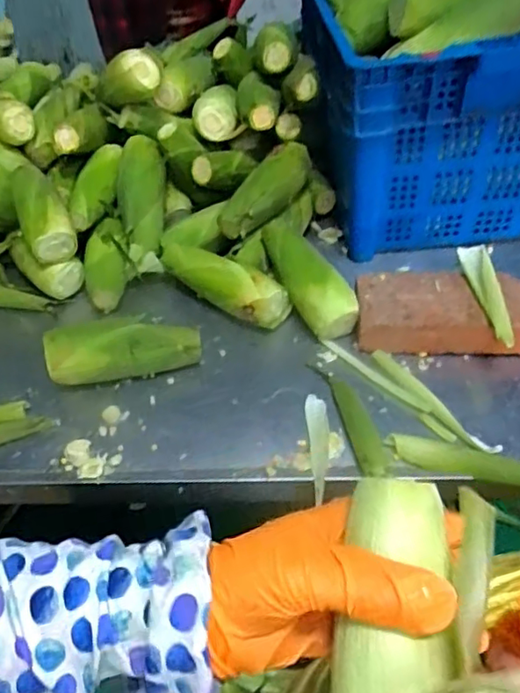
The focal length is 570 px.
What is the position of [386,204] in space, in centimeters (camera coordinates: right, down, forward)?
(18.0, -20.4, 83.7)

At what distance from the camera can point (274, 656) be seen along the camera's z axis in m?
0.32

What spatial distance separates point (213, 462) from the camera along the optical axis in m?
0.66

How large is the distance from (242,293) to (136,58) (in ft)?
1.34

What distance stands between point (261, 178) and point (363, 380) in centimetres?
34.1

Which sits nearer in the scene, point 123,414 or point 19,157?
point 123,414

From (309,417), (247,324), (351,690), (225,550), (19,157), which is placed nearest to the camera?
(351,690)

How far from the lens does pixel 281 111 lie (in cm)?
84.7

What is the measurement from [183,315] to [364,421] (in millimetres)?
291

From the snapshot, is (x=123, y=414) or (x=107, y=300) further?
(x=107, y=300)

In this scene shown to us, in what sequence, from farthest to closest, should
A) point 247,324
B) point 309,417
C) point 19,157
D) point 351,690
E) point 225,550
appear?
point 19,157
point 247,324
point 309,417
point 225,550
point 351,690

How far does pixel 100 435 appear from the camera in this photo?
67.9cm

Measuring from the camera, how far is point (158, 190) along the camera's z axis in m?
0.92

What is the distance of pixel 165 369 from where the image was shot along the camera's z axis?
0.74 meters

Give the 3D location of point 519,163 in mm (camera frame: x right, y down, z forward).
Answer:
(349, -247, 804)

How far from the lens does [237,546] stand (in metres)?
0.32

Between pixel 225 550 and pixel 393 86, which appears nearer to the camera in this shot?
pixel 225 550

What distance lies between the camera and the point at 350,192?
2.714 ft

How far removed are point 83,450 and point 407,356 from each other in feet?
1.36

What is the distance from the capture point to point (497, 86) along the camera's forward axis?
0.71 metres

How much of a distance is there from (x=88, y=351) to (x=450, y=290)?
1.498ft

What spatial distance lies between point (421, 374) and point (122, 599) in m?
0.52

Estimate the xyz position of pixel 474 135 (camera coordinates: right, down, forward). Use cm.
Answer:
(27.7, -27.4, 76.7)
